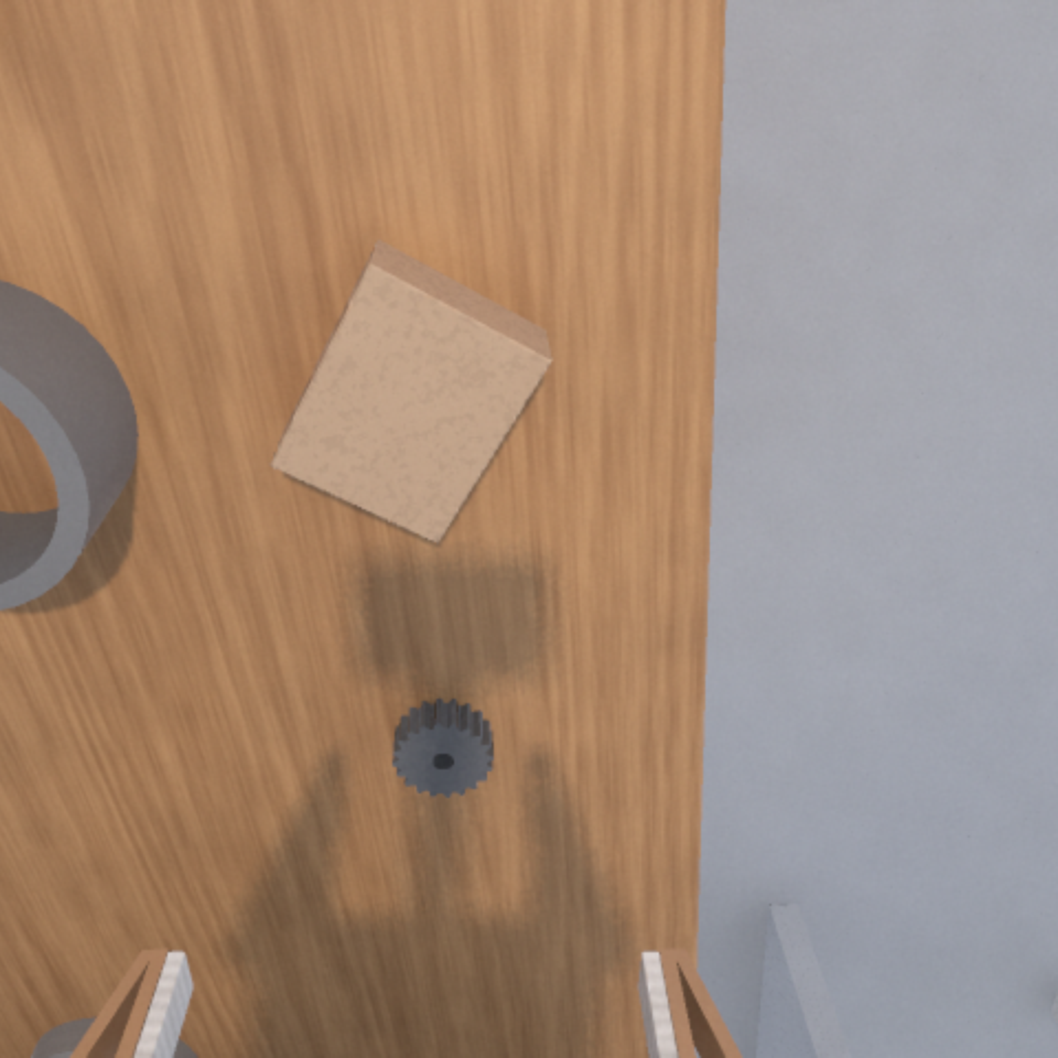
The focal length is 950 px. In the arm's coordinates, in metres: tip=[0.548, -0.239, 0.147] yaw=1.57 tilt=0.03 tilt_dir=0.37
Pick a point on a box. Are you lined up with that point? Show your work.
Box: pixel (411, 393)
Where the gripper would land: (446, 392)
Offset right in the image ≈ -0.011 m
Offset up in the image ≈ 0.000 m
Image right, in the arm's axes = (cos(yaw), sin(yaw)) = (cos(1.57), sin(1.57)) = (0.001, 1.000)
Image up, in the arm's axes = (-sin(yaw), cos(yaw)) = (-1.000, 0.001)
Move = offset right × image right + offset up × image up = -0.011 × (0.001, 1.000) + 0.000 × (-1.000, 0.001) = (0.000, -0.011) m
Goal = tip + move = (0.548, -0.239) + (0.000, -0.011) = (0.548, -0.250) m
Length of the move = √(0.000² + (-0.011)²) = 0.011 m
Lined up (within 0.02 m)? 0.011 < 0.02, so yes
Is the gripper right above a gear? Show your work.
Gear: pixel (444, 748)
Where the gripper would land: (446, 392)
Offset right in the image ≈ -0.006 m
Offset up in the image ≈ -0.156 m
Image right, in the arm's axes = (cos(yaw), sin(yaw)) = (cos(1.57), sin(1.57)) = (0.001, 1.000)
Image up, in the arm's axes = (-sin(yaw), cos(yaw)) = (-1.000, 0.001)
Move = offset right × image right + offset up × image up = -0.006 × (0.001, 1.000) + (-0.156) × (-1.000, 0.001) = (0.156, -0.006) m
Goal = tip + move = (0.548, -0.239) + (0.156, -0.006) = (0.704, -0.245) m
Length of the move = √(0.156² + (-0.006)²) = 0.156 m
Lined up (within 0.02 m)? 0.156 ≥ 0.02, so no
